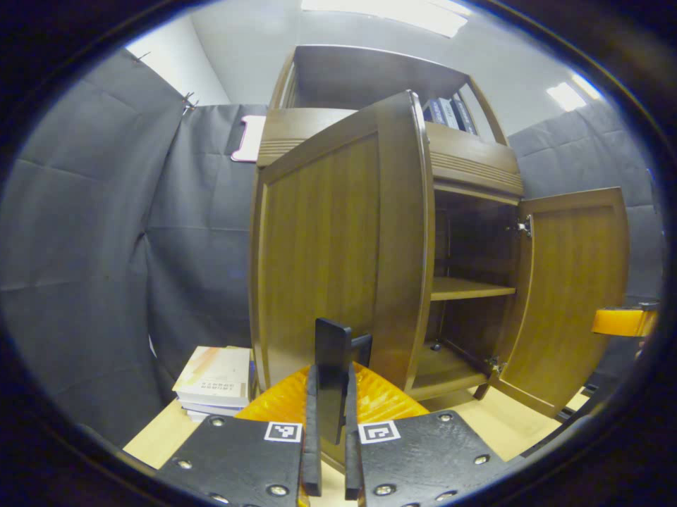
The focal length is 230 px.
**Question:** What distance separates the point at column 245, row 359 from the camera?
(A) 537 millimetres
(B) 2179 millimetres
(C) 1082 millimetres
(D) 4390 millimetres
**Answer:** (A) 537 millimetres

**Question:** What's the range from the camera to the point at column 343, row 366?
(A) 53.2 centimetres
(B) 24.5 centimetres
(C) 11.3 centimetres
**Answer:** (C) 11.3 centimetres

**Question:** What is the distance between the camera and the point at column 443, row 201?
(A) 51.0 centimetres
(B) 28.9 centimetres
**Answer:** (A) 51.0 centimetres

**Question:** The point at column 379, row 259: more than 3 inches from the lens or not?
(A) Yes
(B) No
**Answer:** (A) Yes

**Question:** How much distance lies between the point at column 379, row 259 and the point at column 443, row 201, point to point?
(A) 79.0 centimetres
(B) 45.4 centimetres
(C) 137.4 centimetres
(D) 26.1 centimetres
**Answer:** (B) 45.4 centimetres

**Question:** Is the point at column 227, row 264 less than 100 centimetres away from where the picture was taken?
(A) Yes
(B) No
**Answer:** (A) Yes

